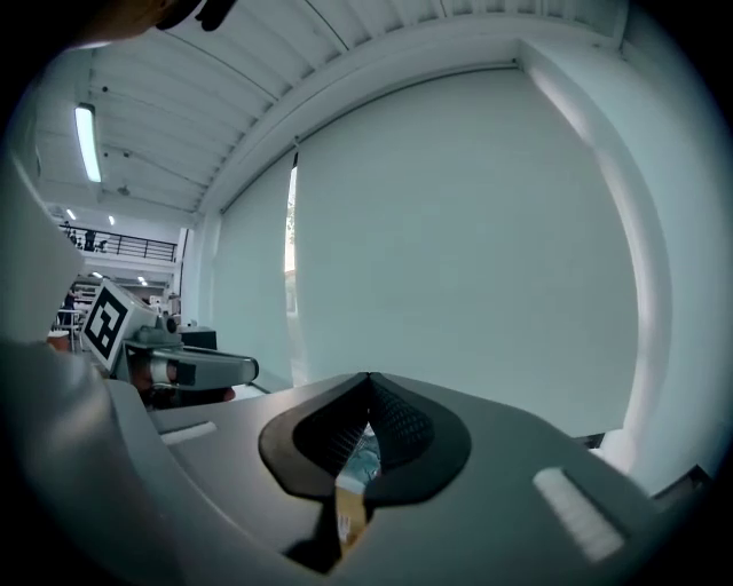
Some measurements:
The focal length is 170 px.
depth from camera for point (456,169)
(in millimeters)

around 606 millimeters

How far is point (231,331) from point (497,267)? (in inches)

around 82.8 inches

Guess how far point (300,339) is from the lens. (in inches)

around 38.0 inches

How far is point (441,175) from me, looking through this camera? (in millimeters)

around 637 millimeters

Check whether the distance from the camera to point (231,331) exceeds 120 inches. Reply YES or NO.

NO

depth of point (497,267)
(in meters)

around 0.529 meters

